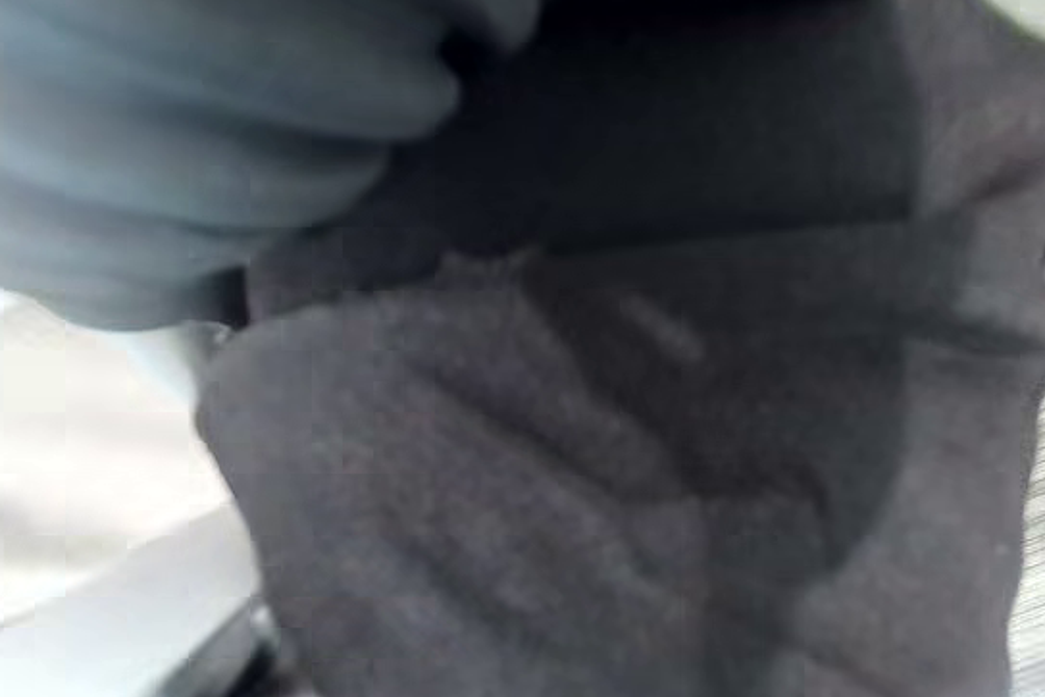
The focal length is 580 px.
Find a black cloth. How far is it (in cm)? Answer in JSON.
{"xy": [628, 478], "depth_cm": 7.6}
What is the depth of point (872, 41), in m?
0.082
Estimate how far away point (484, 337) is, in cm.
7.6
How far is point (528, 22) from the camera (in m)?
0.066
